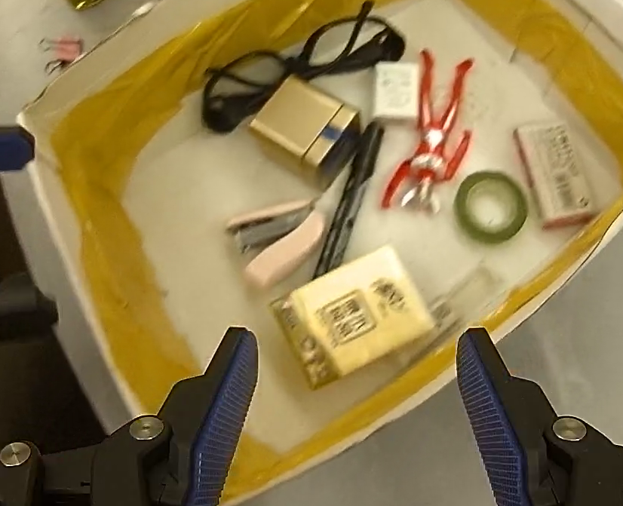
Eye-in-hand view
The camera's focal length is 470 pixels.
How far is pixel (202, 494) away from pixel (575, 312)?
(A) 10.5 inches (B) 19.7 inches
A
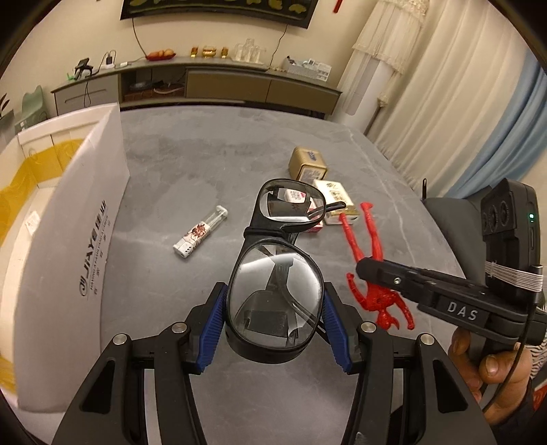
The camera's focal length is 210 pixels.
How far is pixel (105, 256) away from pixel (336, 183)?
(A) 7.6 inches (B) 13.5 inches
B
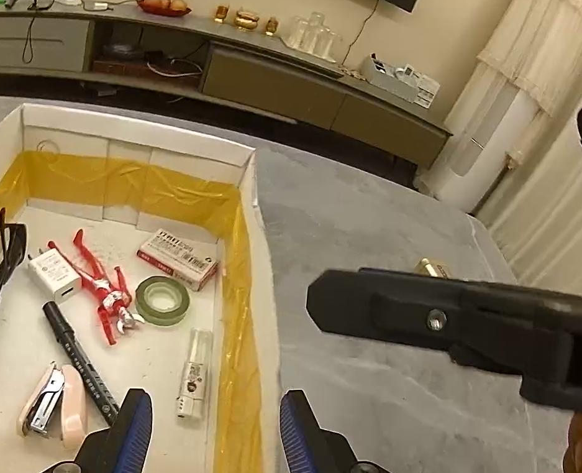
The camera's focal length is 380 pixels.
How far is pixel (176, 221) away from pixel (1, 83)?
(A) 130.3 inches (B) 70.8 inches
B
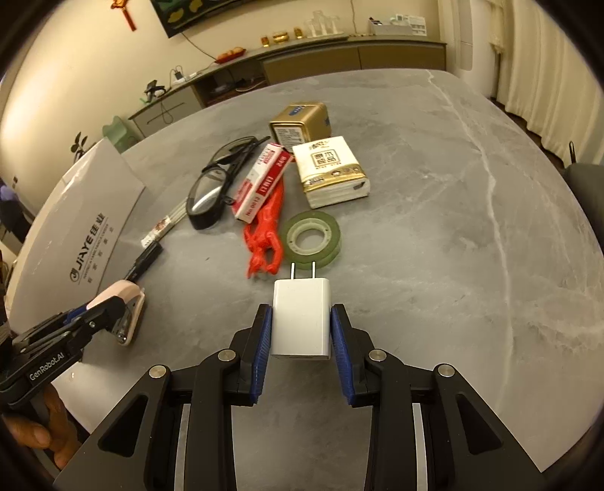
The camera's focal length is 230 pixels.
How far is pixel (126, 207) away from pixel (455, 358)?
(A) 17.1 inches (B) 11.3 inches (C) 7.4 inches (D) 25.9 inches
A
